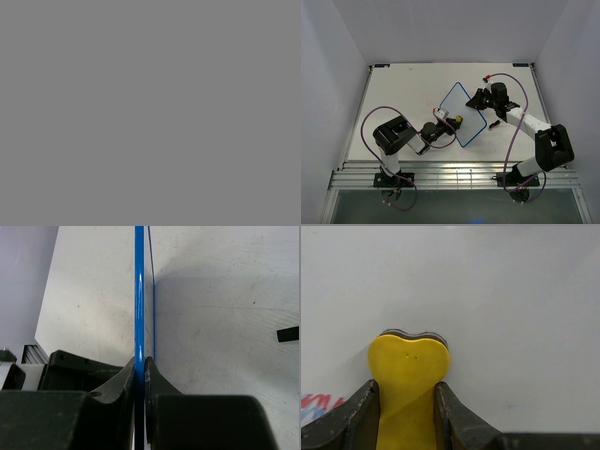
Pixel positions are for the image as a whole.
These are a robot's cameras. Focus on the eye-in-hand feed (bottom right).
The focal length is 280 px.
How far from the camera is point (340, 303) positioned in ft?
0.470

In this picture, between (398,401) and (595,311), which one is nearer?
(398,401)

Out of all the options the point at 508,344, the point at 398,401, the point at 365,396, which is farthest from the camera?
the point at 508,344

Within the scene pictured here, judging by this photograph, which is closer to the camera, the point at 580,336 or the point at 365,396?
the point at 365,396

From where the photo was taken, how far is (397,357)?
0.130 metres

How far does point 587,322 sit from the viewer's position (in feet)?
0.512

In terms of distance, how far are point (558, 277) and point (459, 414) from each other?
9.5 cm

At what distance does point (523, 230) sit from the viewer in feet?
0.471

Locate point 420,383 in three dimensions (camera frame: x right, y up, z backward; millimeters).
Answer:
(-15, -22, -133)

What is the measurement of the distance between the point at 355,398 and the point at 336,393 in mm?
54

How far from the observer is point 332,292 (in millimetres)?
142

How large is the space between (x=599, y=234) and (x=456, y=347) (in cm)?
8.8

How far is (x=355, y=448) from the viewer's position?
0.079 meters

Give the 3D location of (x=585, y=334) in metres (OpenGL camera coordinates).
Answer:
(0.072, 0.002, -0.157)

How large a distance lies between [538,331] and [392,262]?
8.5 centimetres

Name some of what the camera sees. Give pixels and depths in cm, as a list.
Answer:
- red-purple scribble (305,402): 15.3 cm
- small yellow sponge (406,382): 13.3 cm

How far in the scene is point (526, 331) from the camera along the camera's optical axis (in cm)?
15.4

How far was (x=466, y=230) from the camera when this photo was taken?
0.463 feet
